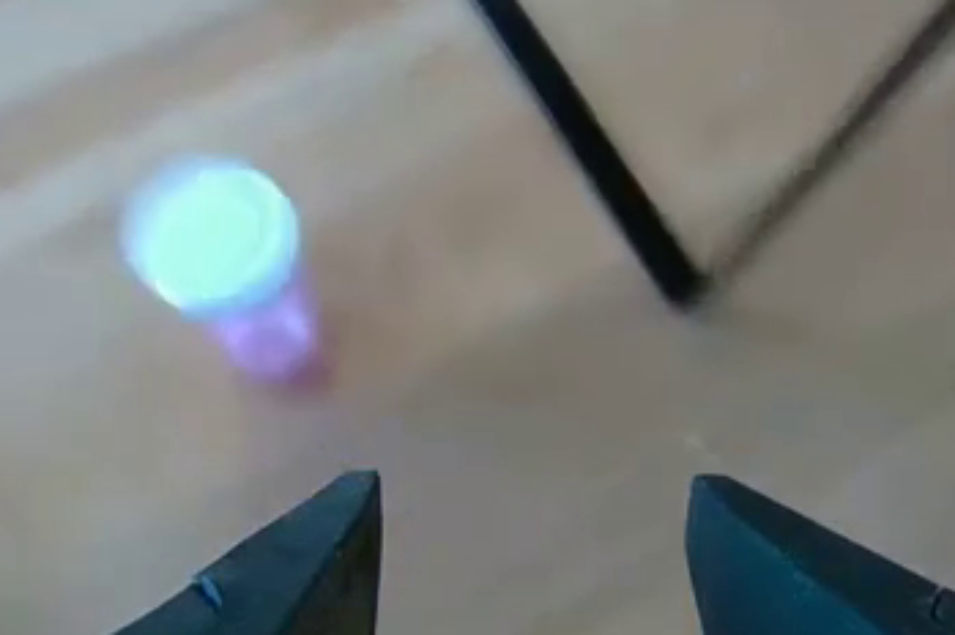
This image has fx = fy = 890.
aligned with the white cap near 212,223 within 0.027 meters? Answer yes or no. no
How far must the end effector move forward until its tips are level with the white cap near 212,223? approx. 0.049 meters
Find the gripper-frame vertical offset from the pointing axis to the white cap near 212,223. up: 0.027 meters
